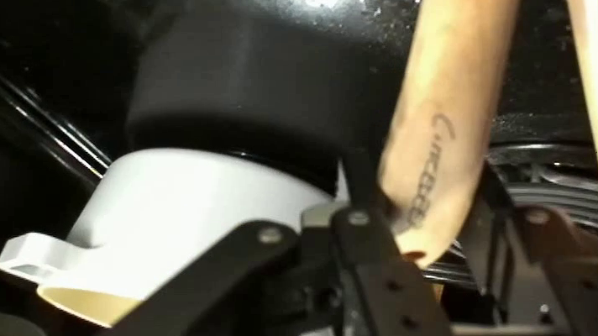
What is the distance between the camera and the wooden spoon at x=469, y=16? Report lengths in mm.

around 128 mm

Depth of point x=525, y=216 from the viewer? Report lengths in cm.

around 13.1 cm

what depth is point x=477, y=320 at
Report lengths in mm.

around 662 mm

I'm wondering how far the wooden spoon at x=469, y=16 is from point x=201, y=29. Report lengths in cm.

around 21.1 cm

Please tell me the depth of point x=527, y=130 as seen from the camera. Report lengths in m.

around 0.330 m

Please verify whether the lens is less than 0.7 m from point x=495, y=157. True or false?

true

